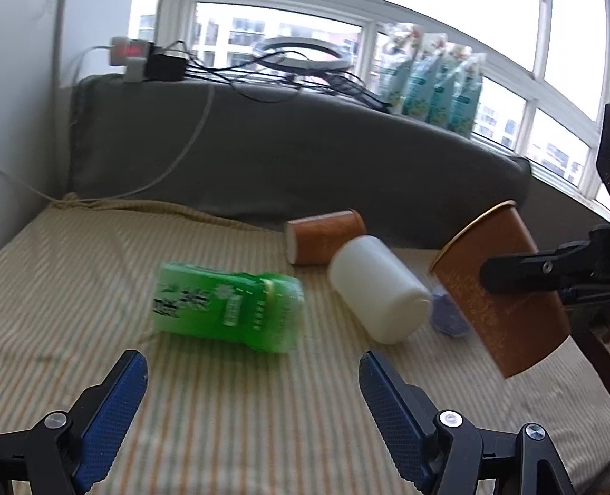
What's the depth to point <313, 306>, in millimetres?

around 338mm

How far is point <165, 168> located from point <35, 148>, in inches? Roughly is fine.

around 9in

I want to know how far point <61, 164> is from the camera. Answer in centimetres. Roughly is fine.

around 43cm

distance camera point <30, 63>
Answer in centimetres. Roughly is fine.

around 29cm

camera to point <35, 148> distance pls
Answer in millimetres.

around 359mm

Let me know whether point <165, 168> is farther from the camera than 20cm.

yes

